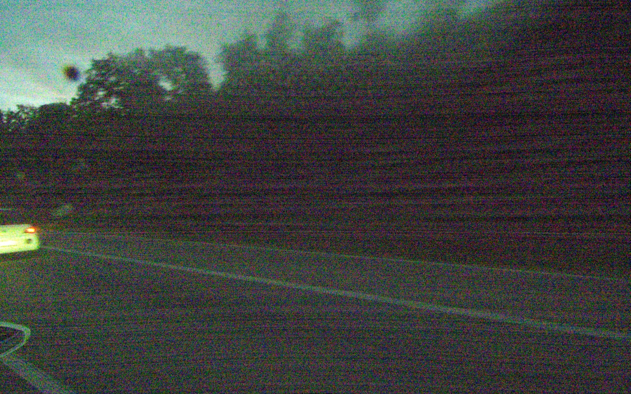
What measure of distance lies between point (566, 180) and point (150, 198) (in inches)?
958

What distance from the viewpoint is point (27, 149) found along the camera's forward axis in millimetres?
39343

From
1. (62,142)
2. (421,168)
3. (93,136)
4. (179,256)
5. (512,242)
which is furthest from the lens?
(62,142)

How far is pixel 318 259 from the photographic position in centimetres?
898

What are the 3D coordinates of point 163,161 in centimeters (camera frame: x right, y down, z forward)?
(-1111, -295, 2353)

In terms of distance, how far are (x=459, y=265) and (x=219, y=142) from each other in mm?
16277

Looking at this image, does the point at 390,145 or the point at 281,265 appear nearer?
the point at 281,265

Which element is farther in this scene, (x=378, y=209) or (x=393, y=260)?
(x=378, y=209)

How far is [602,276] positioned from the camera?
22.2 feet

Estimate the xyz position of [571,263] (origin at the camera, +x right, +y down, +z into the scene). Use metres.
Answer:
(5.94, 1.36, 7.49)

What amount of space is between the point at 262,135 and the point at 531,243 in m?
14.7

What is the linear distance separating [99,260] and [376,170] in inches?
435

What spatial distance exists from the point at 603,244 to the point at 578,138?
5.41m

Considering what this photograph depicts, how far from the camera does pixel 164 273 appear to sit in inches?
283

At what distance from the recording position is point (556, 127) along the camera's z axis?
11290 mm

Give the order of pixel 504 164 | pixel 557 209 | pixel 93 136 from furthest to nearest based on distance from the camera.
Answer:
pixel 93 136, pixel 504 164, pixel 557 209

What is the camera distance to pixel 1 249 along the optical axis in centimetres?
808

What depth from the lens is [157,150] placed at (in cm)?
2470

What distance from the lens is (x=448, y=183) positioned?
12.9 meters

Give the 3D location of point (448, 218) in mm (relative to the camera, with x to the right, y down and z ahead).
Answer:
(5211, 574, 12682)

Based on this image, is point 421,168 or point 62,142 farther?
point 62,142

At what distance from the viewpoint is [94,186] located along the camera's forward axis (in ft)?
96.0

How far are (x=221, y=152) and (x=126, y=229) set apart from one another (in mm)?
6732
